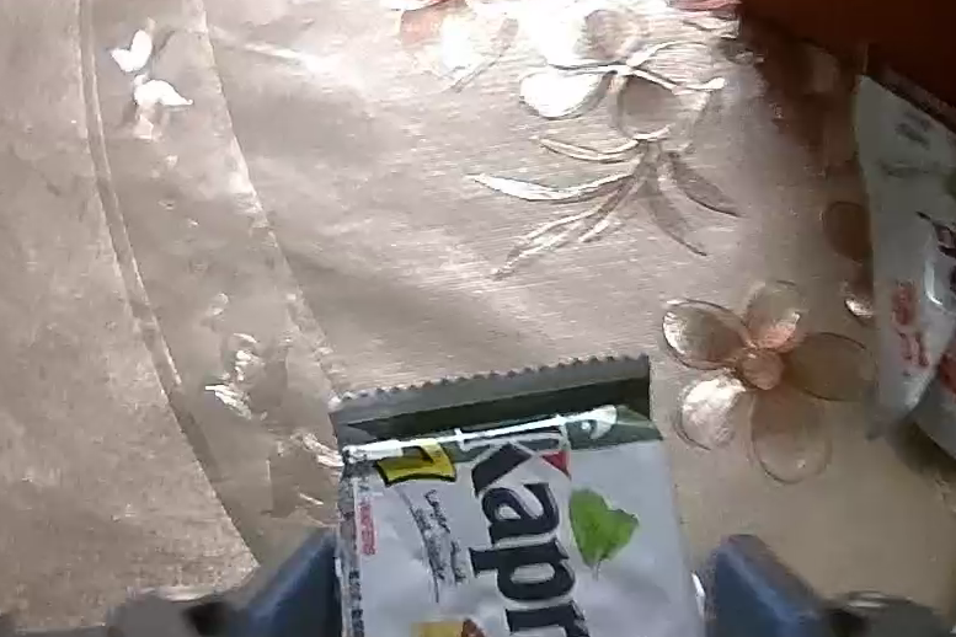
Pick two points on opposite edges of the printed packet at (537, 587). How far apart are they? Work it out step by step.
Physical size ≈ 5.5 cm
Edge pixels: (343, 614), (688, 567)
Apparent size = √((688 - 343)² + (614 - 567)²) = 348 px
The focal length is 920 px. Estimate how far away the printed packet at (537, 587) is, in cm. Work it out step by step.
Distance = focal length × physical size / apparent size = 920 × 5.5 / 348 = 14.5 cm
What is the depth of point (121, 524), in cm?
15.9
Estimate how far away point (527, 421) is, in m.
0.151
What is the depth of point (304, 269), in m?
0.184
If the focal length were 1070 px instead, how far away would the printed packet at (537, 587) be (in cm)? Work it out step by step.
Distance = focal length × physical size / apparent size = 1070 × 5.5 / 348 = 16.9 cm
